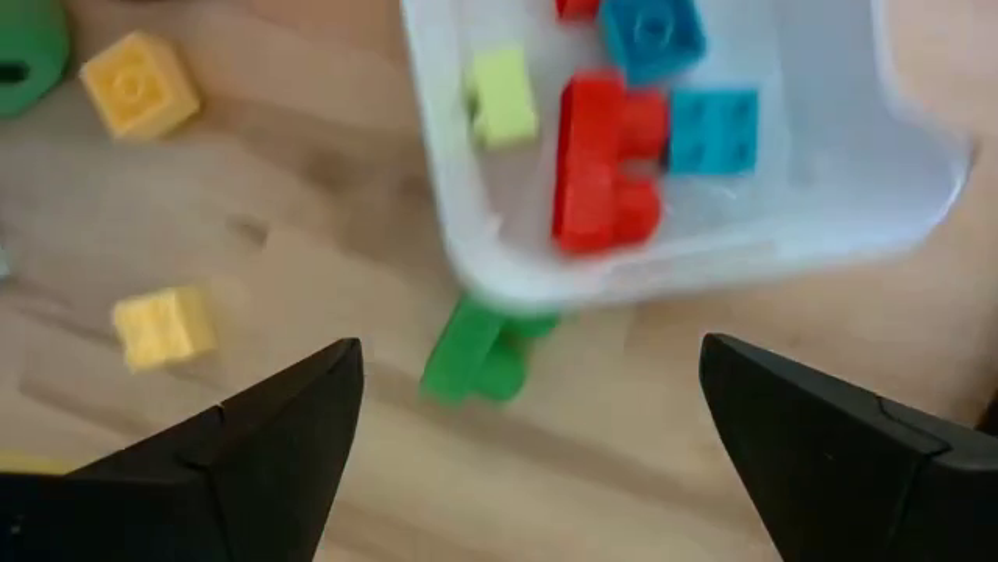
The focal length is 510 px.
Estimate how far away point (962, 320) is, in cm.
20.9
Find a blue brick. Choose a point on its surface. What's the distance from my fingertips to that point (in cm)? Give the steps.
Where the fingertips would meet: pixel (546, 365), depth ≈ 10.9 cm
Blue brick: pixel (652, 30), depth ≈ 18.6 cm
Forward = object depth - fingertip depth = 18.6 - 10.9 = 7.7 cm
Right of the fingertips ≈ 4.7 cm
Down from the fingertips ≈ -11.0 cm
Straight-line distance = sqrt(forward^2 + right^2 + down^2) = sqrt(7.7^2 + 4.7^2 + (-11.0)^2) = 14.2 cm
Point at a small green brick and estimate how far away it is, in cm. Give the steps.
Location: (501, 92)
Edges: (491, 52), (509, 144)
Span in pixels = sqrt((509 - 491)^2 + (144 - 52)^2) = 94 px
Actual span ≈ 3.3 cm
Depth = focal length * actual span / span in pixels = 510 * 3.3 / 94 = 17.9 cm
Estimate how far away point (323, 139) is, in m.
0.231
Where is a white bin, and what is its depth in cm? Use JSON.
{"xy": [850, 192], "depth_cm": 19.7}
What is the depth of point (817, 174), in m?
0.201
